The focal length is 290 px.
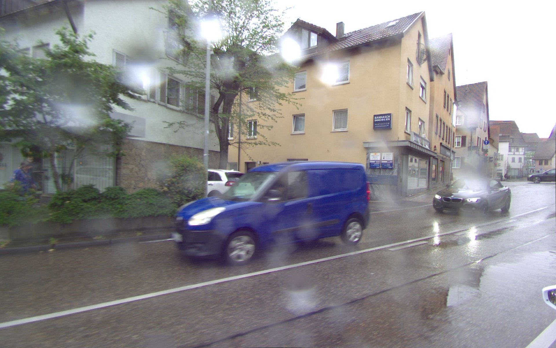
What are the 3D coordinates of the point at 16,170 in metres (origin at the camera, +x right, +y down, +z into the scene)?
(-8.41, -0.17, 9.08)

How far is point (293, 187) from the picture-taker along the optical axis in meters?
6.44

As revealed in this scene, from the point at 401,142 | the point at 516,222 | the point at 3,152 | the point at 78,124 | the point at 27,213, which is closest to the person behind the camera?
the point at 27,213

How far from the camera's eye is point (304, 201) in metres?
5.56

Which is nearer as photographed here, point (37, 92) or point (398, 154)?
point (37, 92)

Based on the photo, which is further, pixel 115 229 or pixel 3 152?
pixel 3 152

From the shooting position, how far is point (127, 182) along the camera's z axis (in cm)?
1136

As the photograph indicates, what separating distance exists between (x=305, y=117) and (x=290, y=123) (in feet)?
4.19

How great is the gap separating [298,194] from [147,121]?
8959 millimetres

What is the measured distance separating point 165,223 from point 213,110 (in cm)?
841

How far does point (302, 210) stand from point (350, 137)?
12766 mm

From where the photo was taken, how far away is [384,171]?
52.6 feet

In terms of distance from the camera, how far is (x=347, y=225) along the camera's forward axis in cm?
617

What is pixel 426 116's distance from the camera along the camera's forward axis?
23.3 m

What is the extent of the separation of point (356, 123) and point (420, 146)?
4481mm

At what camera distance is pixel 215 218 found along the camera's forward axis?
502cm

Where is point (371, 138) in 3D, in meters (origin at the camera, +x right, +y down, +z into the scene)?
(5.30, -2.08, 16.55)

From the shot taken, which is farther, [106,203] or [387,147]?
[387,147]

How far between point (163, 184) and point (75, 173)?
585 centimetres

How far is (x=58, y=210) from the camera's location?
632cm

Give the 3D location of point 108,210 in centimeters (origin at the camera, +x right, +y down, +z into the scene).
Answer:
(-408, 78, 678)

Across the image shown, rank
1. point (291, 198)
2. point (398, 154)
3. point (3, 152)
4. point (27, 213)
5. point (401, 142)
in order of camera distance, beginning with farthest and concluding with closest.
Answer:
point (398, 154) > point (401, 142) > point (3, 152) > point (27, 213) > point (291, 198)

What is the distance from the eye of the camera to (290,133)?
20023 mm
